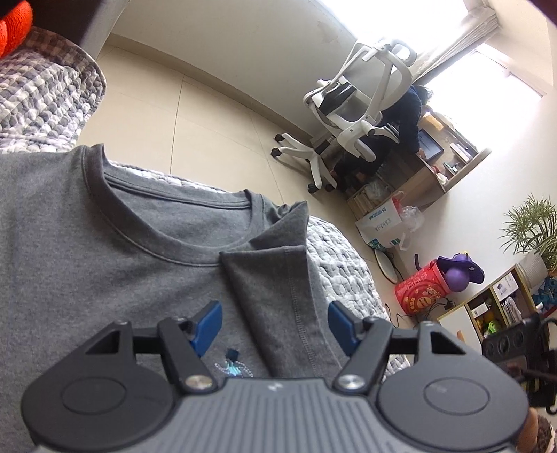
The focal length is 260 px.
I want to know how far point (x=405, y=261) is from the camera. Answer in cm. 182.9 centimetres from the camera.
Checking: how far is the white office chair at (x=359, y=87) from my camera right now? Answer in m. About 1.302 metres.
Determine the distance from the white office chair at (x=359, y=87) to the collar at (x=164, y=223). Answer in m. roughly 1.581 metres
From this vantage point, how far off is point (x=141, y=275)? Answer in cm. Maybe 14.9 centimetres.
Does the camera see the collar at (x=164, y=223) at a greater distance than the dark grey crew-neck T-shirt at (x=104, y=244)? yep
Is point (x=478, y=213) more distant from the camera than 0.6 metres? yep
